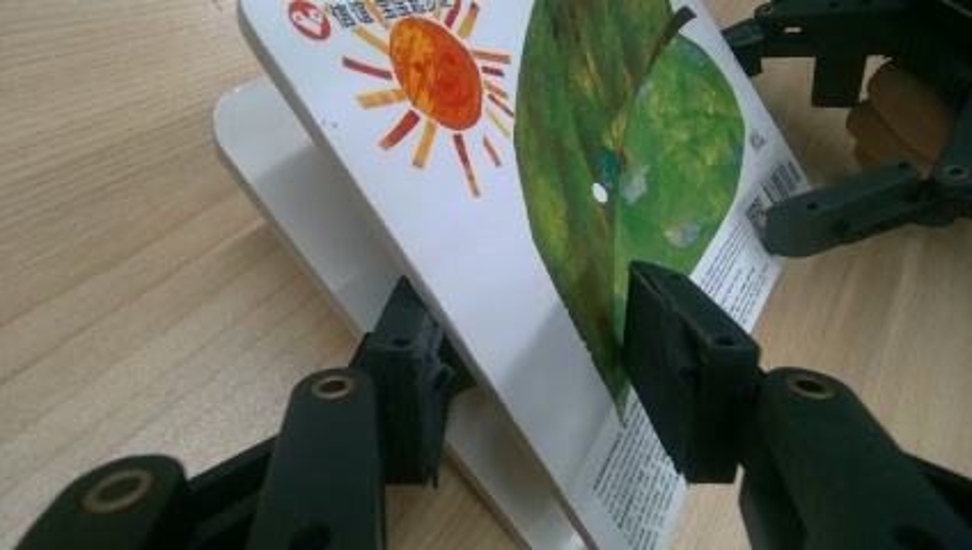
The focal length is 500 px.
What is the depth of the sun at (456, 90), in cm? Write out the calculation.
Real size: about 3.1 cm
Endpoints: (364, 42), (511, 118)
Size in the image = sqrt((511 - 364)^2 + (118 - 42)^2) = 165 px
Distance from the camera = focal length * real size / size in the image = 500 * 3.1 / 165 = 9.4 cm
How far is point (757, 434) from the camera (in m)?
0.07
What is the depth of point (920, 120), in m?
0.21
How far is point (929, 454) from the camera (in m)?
0.18
